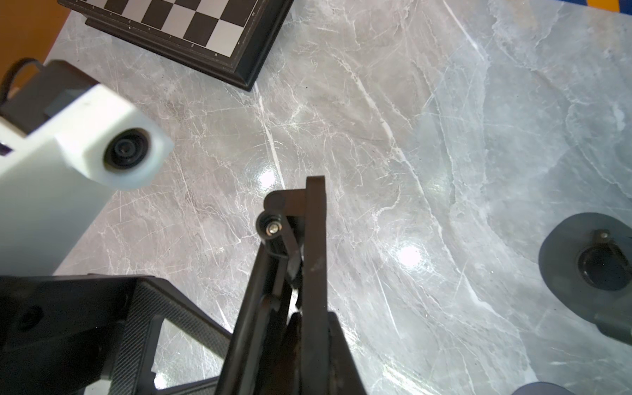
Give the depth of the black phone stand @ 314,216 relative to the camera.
8.9 centimetres
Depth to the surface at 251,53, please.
27.3 centimetres
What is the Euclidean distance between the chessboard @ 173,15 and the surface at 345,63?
21.8 centimetres
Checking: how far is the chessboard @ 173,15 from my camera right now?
28.2 centimetres
